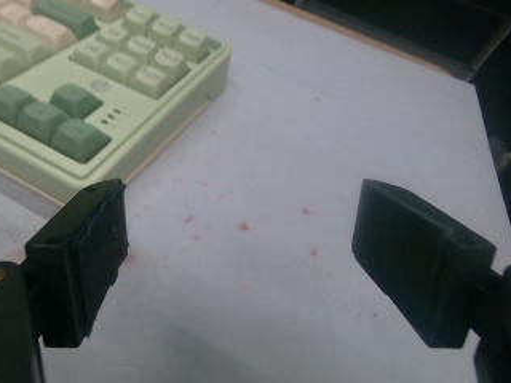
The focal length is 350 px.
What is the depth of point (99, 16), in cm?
21.9
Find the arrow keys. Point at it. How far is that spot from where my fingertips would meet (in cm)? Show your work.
Where the fingertips would meet: at (240, 211), depth ≈ 11.2 cm
Arrow keys: at (45, 117), depth ≈ 15.0 cm
Ahead = object depth - fingertip depth = 15.0 - 11.2 = 3.8 cm
Right of the fingertips ≈ -8.1 cm
Down from the fingertips ≈ -3.9 cm
Straight-line distance = √(ahead² + right² + down²) = √(3.8² + (-8.1)² + (-3.9)²) = 9.8 cm
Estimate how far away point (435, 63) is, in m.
1.381
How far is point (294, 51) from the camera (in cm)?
33.0
